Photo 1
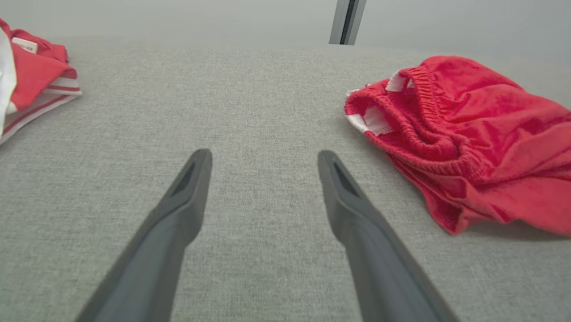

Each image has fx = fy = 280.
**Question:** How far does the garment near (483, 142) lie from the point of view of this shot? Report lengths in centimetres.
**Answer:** approx. 18.2 cm

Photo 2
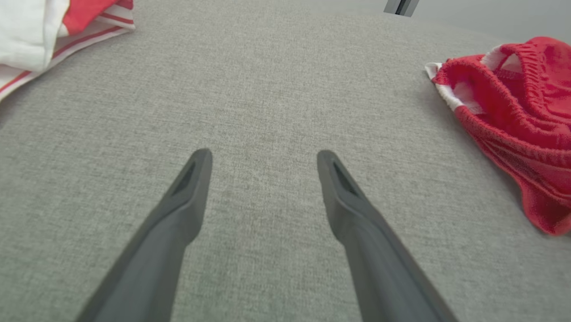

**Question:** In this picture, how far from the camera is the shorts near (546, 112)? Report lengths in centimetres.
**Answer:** approx. 16.9 cm

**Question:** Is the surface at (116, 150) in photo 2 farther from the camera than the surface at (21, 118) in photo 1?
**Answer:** no

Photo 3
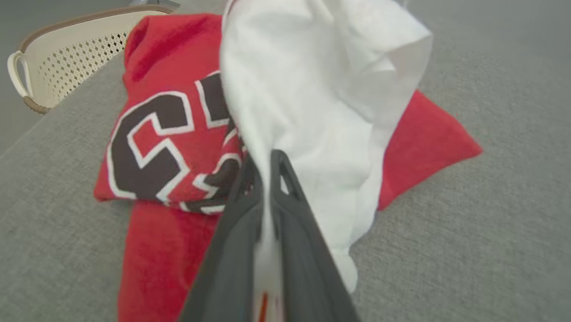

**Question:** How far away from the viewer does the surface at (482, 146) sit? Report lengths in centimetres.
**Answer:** approx. 18.8 cm

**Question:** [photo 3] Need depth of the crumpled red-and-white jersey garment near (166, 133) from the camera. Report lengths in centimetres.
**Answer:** approx. 13.1 cm

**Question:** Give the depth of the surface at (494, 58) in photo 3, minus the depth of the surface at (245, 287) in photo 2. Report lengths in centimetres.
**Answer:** 13.7 cm

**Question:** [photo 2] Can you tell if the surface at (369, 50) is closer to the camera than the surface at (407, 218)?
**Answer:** no

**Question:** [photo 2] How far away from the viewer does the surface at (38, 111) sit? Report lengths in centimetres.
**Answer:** approx. 15.5 cm

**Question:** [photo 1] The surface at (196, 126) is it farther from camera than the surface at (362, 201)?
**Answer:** yes

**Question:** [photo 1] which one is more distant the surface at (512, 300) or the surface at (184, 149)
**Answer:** the surface at (184, 149)

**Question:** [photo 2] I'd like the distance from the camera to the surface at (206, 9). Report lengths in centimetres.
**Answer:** approx. 27.1 cm

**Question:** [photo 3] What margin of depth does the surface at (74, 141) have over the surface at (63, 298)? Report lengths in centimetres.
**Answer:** approx. 4.2 cm

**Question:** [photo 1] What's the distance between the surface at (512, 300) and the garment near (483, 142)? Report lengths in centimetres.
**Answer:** approx. 9.1 cm

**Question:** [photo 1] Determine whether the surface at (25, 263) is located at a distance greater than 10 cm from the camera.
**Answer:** yes

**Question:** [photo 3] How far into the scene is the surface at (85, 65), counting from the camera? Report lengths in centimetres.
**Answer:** approx. 51.9 cm

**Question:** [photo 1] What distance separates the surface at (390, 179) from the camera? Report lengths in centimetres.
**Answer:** approx. 20.2 cm

